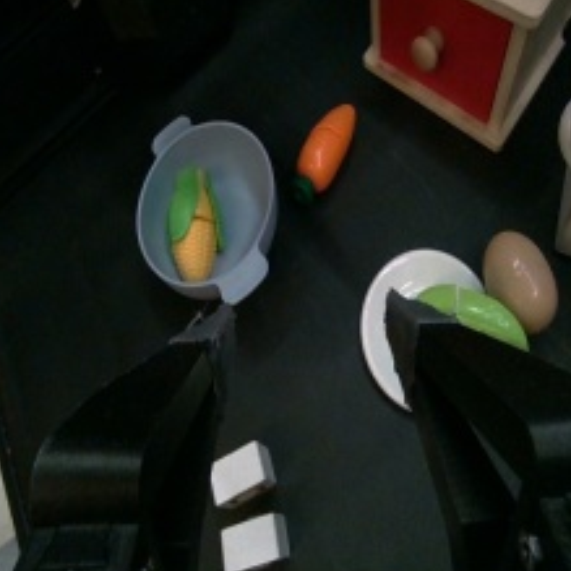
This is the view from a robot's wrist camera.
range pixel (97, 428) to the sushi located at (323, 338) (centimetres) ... Sushi not found
measured distance pixel (149, 194) to pixel (144, 392) (centimetres) ... 36.6
extra camera distance pixel (108, 212) compared to the red-fronted wooden box located at (460, 37) (centimetres) ... 12.4
carrot position in the image ... (329, 144)
pixel (548, 457) depth (from camera) (centimetres) ... 7.1
the black table located at (113, 225) observed depth (centimetres) ... 48.4
